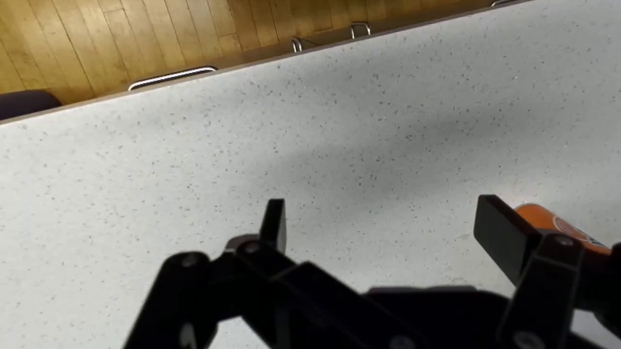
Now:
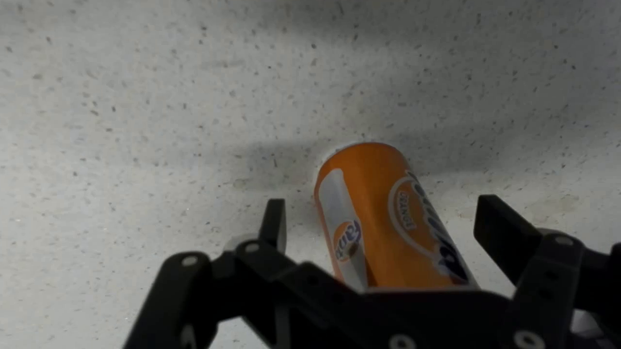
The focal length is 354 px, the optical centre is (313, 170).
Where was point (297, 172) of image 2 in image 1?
hidden
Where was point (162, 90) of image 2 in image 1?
[439, 195]
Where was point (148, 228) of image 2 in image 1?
[418, 270]
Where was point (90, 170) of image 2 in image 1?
[402, 238]
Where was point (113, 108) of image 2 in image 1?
[420, 207]
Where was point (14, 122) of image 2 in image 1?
[382, 219]
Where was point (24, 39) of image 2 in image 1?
[398, 185]
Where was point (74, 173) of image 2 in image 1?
[396, 241]
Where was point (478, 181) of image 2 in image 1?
[589, 218]
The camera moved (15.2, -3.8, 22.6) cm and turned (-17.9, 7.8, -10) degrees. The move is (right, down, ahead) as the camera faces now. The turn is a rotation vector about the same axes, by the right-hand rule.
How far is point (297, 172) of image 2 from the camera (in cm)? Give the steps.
In image 1: hidden, so can't triangulate
Depth ≈ 20.3 cm
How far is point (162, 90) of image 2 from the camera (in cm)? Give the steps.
In image 1: (439, 195)
Lens distortion: small
Corrected for the turn = (439, 195) rotated by (17.9, -7.8, 10) degrees = (392, 102)
Shift in x = 392 - 162 = 230 px
Pixels from centre = 392 - 313 = 79 px
Depth = (focal length × move right - pixels from centre × move ahead) / shift = (354 × 15.2 - 79 × 22.6) / 230 = (5380.8 - 1785.4) / 230 = 3595.4 / 230 = 15.6 cm
